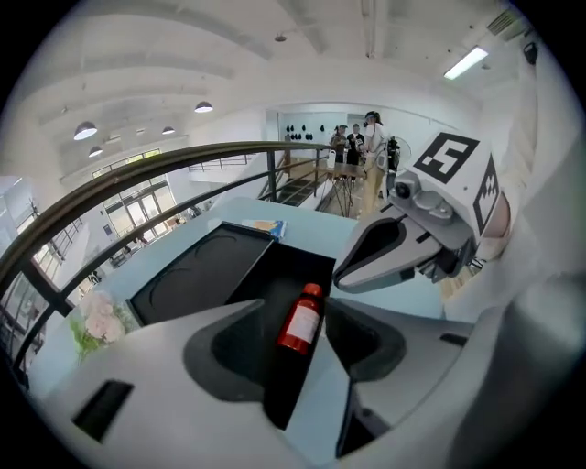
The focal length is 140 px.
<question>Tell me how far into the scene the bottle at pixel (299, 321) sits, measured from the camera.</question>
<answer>15.7 cm.</answer>
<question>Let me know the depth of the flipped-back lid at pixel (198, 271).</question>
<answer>19.2 cm.</answer>
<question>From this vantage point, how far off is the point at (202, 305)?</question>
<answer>14.9 cm.</answer>
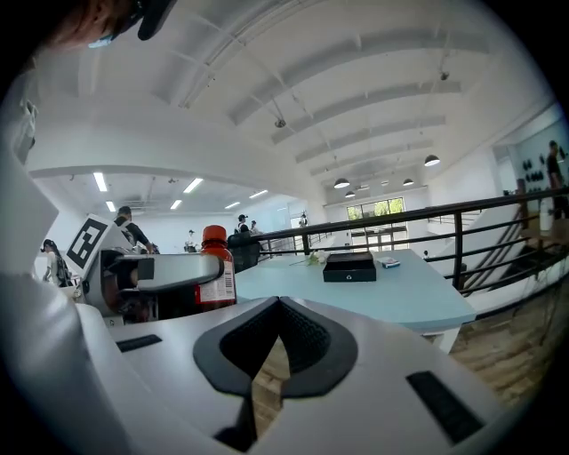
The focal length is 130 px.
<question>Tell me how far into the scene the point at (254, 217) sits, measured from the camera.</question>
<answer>619.2 cm.</answer>
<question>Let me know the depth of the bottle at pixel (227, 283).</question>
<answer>11.7 cm.</answer>
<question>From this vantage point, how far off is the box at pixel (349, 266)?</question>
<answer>64.0 cm.</answer>
